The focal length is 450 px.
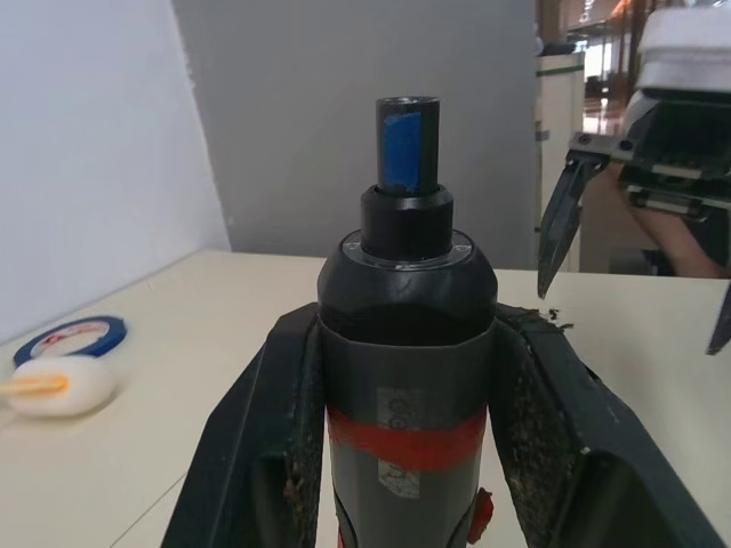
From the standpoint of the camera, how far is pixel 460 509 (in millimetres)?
91

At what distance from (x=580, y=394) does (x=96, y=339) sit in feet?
1.936

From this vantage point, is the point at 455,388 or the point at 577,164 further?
the point at 577,164

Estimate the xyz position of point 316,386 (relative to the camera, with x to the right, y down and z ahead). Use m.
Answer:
(-0.008, 0.019, 0.077)

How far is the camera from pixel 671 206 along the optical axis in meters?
0.188

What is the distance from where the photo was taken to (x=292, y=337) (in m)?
0.078

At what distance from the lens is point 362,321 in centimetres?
7.4

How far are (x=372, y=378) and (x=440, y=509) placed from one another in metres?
0.033

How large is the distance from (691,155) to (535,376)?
15.9 centimetres

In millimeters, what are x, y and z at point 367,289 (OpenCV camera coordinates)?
(0, 2, 74)

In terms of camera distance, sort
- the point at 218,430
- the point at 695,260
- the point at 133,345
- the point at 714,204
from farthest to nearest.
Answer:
1. the point at 695,260
2. the point at 133,345
3. the point at 714,204
4. the point at 218,430

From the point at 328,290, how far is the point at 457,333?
0.024 metres

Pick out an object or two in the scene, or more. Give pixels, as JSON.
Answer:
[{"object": "red band", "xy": [408, 438]}]

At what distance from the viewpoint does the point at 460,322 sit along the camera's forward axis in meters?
0.073

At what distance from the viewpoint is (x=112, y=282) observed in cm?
69.0

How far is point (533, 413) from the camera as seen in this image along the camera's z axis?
0.223ft

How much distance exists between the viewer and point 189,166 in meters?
0.794

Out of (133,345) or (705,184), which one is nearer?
(705,184)
